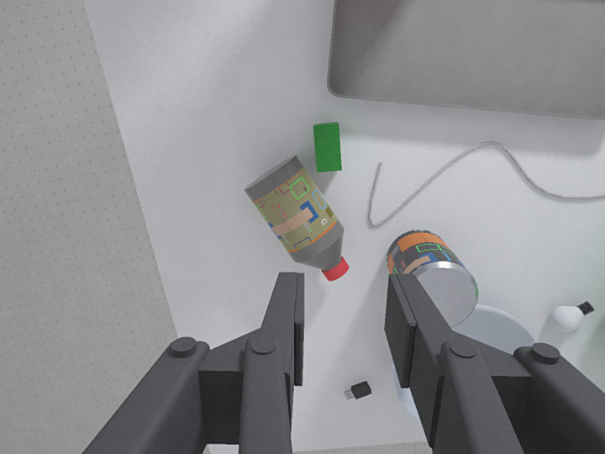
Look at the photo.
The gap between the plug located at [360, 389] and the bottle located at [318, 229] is 17.4 cm.
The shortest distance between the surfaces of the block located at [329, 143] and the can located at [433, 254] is 11.0 cm.
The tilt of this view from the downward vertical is 18 degrees.
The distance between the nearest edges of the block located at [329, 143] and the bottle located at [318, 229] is 0.8 cm.
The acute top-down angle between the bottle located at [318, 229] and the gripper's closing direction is 56 degrees.
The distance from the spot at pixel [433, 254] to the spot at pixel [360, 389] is 24.4 cm.
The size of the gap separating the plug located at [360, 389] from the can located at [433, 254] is 15.1 cm.
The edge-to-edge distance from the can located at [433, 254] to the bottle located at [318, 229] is 4.7 cm.
